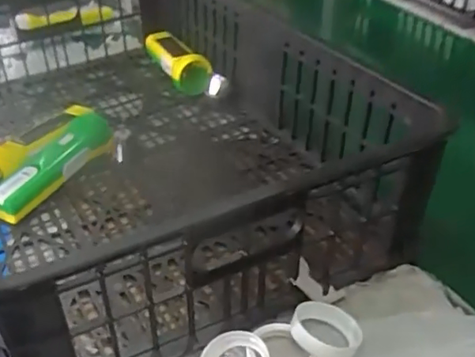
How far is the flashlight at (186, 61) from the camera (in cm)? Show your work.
Edge pixels: (153, 33), (215, 98)
True size ≈ 12.6 cm
Apparent size = sqrt((215 - 153)^2 + (98 - 33)^2) = 90 px
Focal length ≈ 560 px
Depth = focal length * true size / apparent size = 560 * 12.6 / 90 = 78.4 cm
